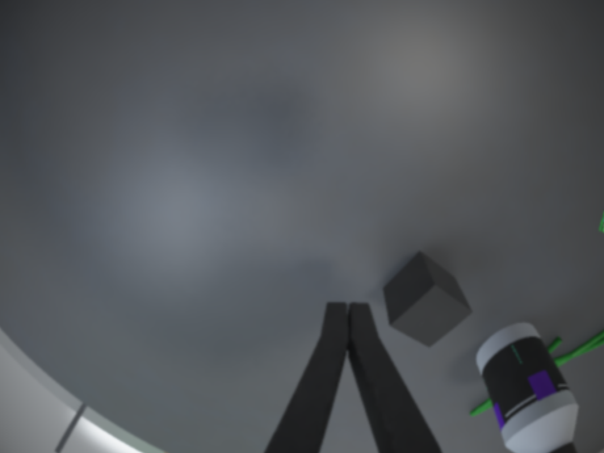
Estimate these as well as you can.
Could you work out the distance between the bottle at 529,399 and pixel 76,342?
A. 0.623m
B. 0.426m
B

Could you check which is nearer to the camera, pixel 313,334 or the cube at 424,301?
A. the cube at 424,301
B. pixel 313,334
A

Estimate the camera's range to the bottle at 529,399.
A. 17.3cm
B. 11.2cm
B

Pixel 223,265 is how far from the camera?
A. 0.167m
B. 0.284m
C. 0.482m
A

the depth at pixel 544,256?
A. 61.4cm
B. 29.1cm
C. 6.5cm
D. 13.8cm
D

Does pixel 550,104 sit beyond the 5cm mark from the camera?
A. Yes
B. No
A

